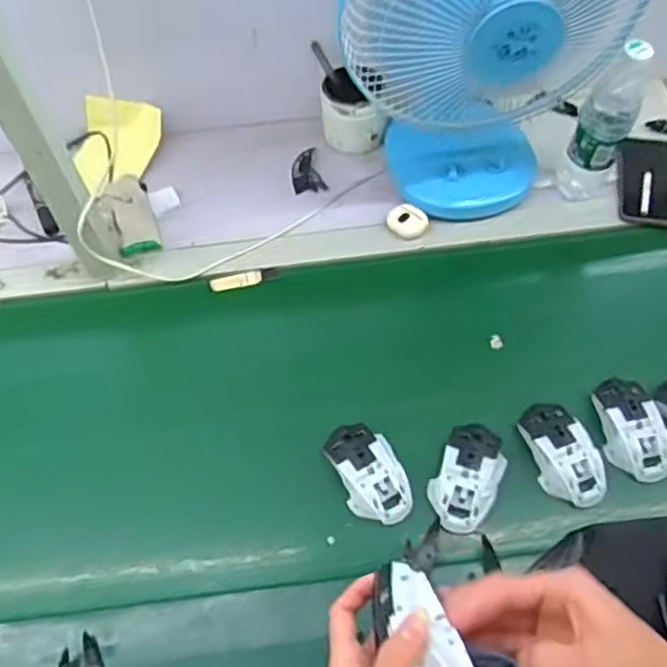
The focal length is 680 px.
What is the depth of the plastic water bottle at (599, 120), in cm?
85.9
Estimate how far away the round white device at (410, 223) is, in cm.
92.4
